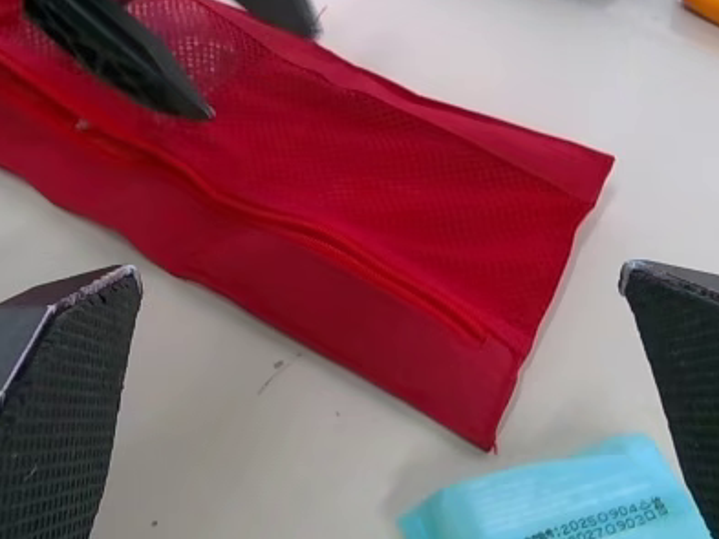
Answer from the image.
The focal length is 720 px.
- Give me the range from the camera to the spot at pixel x=288, y=258. [inches] Digits only.
= 11
- In this picture, how far from the camera is the spot at pixel x=295, y=158? [inches] Digits only.
= 12
- How far is the spot at pixel x=315, y=452 from me, looking through this camera? [inches] Digits only.
= 9
- How far off is the spot at pixel x=467, y=114 from whoever took this picture? [inches] Digits only.
= 14
- What is the distance between the camera and the spot at pixel x=297, y=114? [inches] Digits only.
= 13
